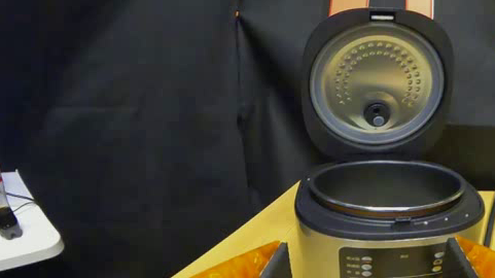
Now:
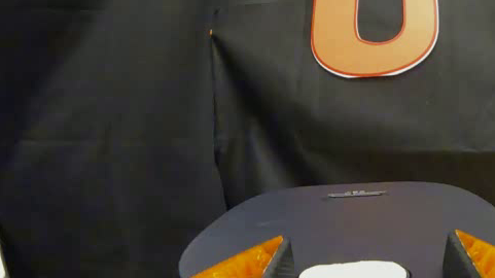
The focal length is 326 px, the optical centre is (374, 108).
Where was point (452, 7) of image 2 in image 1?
[443, 11]
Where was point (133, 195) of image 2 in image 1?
[163, 154]
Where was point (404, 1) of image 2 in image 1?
[406, 3]
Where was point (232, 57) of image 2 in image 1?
[255, 37]
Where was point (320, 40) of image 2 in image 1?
hidden
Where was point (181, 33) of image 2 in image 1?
[210, 14]
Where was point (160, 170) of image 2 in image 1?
[187, 132]
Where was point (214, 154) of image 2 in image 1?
[234, 120]
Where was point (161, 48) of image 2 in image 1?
[192, 27]
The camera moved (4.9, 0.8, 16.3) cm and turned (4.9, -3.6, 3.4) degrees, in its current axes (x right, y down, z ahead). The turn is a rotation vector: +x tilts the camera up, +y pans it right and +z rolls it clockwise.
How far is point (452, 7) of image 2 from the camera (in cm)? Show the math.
In image 1: (443, 11)
Lens distortion: too large to triangulate
Depth by eye ≈ 56.5 cm
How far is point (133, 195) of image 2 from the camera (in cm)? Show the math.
In image 1: (163, 154)
Lens distortion: too large to triangulate
Depth by eye ≈ 55.1 cm
